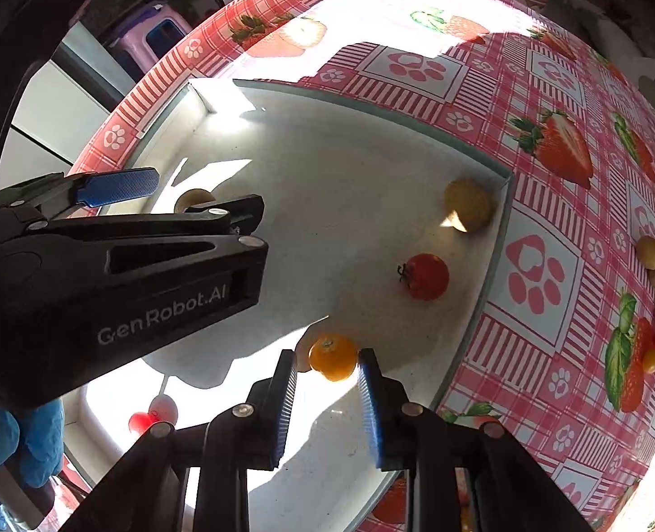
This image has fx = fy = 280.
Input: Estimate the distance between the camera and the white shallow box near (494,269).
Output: About 102mm
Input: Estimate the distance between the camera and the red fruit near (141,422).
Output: About 115mm
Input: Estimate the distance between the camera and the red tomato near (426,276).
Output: About 116mm
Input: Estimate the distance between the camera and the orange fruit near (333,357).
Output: About 107mm
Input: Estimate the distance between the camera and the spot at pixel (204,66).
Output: About 171mm
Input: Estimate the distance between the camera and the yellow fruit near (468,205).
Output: About 120mm
